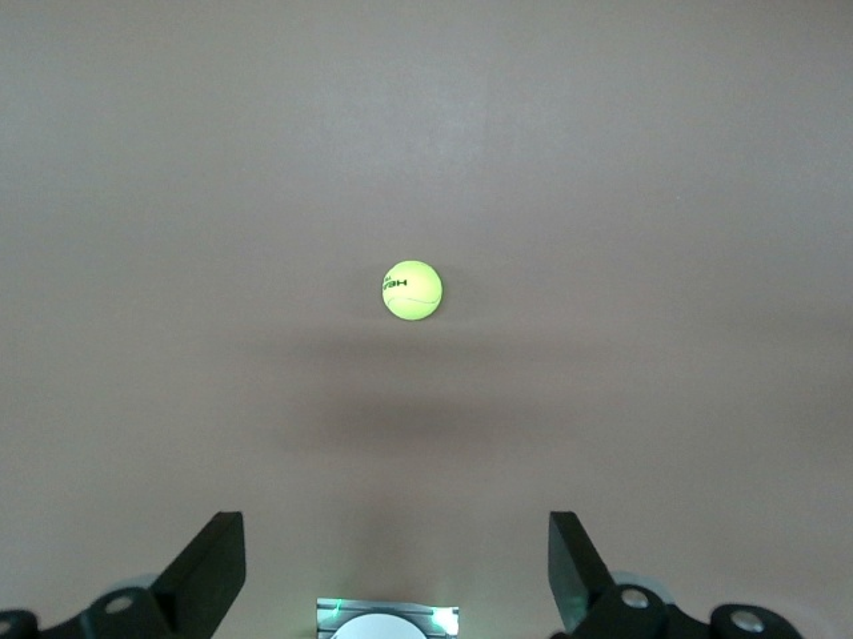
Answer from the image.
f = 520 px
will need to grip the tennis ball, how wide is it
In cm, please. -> 6.3cm.
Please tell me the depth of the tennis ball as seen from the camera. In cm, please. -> 54.7cm.
